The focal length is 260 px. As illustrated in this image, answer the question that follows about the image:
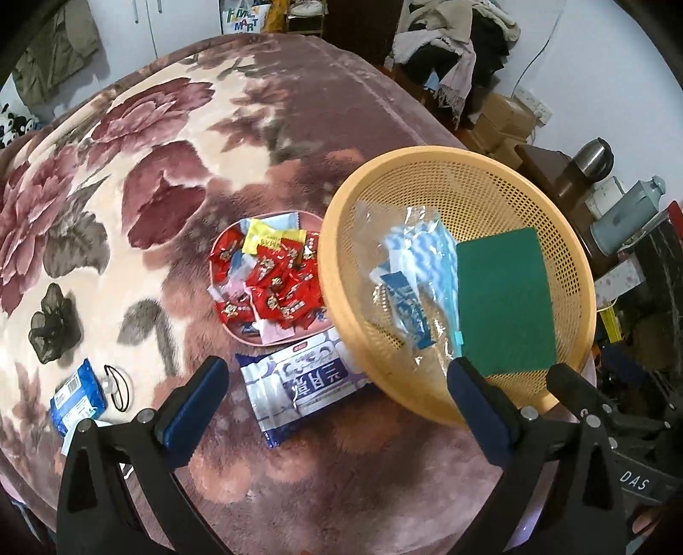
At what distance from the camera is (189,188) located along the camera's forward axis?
0.326 m

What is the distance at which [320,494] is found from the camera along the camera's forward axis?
0.613 feet

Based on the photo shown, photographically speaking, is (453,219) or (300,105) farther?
(300,105)

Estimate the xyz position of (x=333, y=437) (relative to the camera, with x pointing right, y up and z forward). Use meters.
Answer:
(-0.007, -0.145, 0.221)

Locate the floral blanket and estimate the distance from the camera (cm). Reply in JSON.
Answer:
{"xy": [179, 141], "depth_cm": 37.4}

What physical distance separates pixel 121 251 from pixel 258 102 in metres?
0.383

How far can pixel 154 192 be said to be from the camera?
32.2 cm

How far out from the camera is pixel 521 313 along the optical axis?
0.682 feet

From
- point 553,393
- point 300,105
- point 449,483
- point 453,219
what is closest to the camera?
point 553,393

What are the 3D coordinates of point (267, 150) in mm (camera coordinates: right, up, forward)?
(-114, 208, 357)

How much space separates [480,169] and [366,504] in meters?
0.369

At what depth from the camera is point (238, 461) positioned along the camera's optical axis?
199 mm

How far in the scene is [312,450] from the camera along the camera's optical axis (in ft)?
0.702

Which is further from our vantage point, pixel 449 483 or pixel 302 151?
pixel 302 151

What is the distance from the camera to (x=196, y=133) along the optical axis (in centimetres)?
38.2

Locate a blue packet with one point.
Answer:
(78, 399)

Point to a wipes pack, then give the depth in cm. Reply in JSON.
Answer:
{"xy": [299, 384], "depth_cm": 22.8}

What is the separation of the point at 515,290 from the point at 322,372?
0.205m

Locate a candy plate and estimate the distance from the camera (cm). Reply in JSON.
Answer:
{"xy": [273, 280], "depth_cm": 24.0}

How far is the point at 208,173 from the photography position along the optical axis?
339mm

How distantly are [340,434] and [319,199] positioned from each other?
0.891 ft
